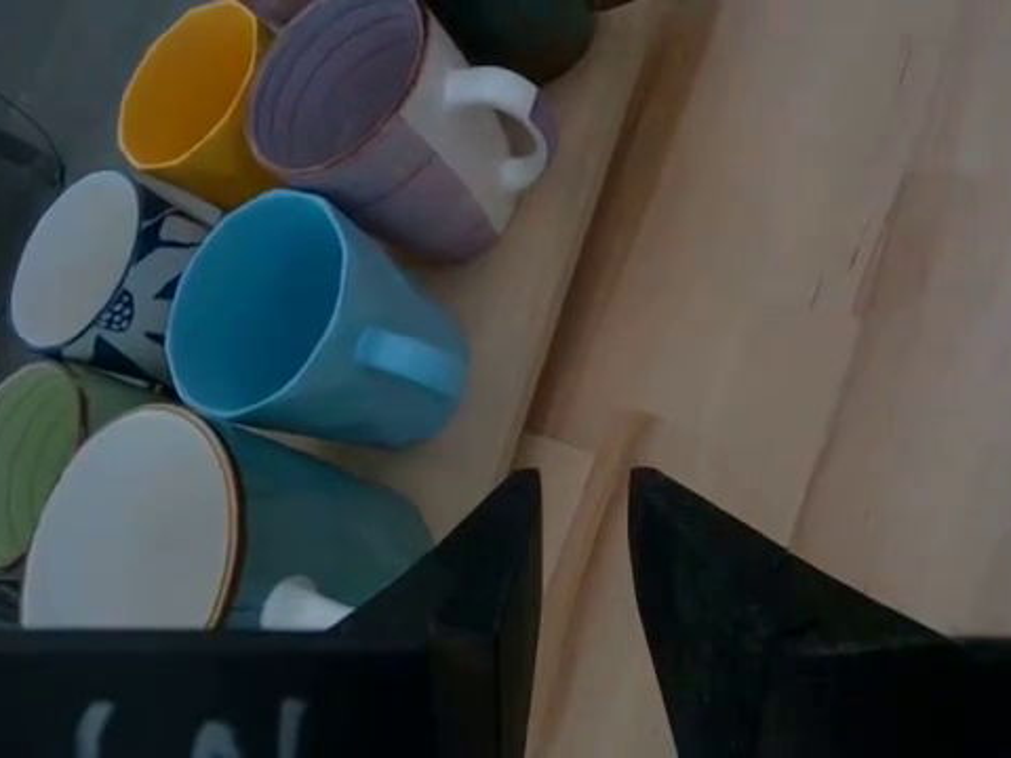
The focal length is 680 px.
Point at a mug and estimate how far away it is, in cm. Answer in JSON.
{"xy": [346, 327], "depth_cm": 22.7}
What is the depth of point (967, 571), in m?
0.25
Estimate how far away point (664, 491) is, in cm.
9.7
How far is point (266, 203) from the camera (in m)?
0.26
